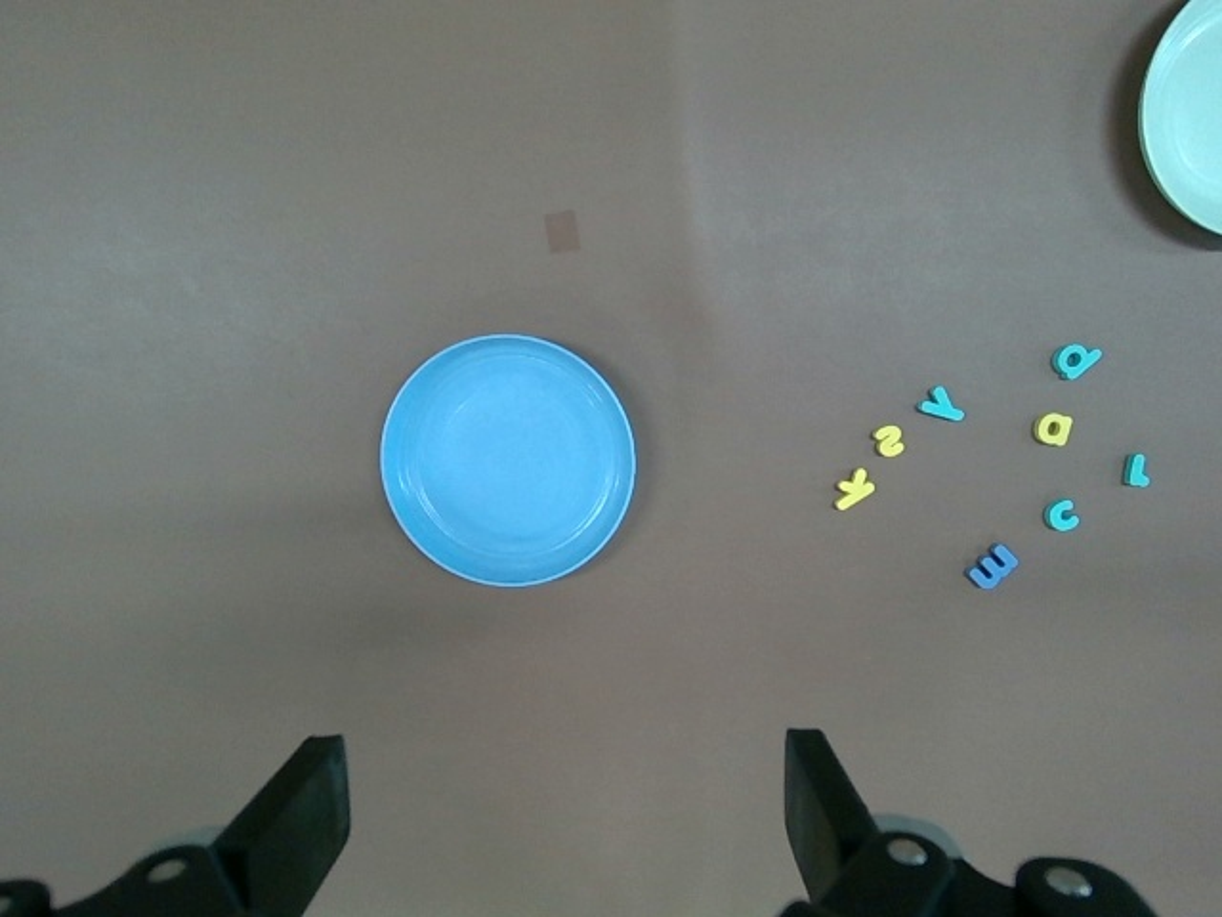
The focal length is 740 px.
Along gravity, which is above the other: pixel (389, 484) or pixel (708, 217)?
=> pixel (389, 484)
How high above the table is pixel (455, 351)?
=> 0.023 m
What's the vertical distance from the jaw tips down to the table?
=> 0.437 m
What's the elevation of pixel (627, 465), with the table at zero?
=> 0.019 m
